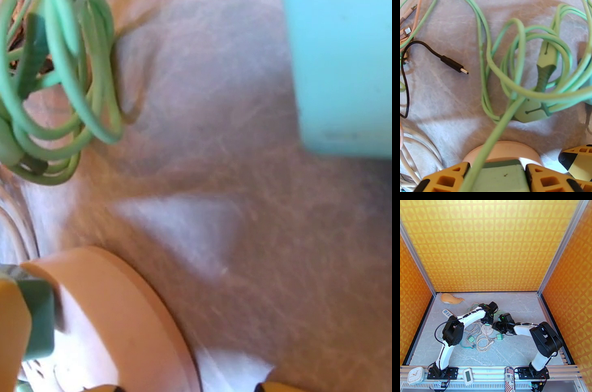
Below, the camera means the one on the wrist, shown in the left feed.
**By how much should the gripper move forward to bring its tips level with the plug seen at (35, 308)?**
0.5 in

**To grab the plug seen at (35, 308), do I steer left or right?**
left

**How do I reposition the tool tip sideways and up or down so it's aimed at the socket seen at (131, 332)?**
left: 0.7 in, up: 0.4 in

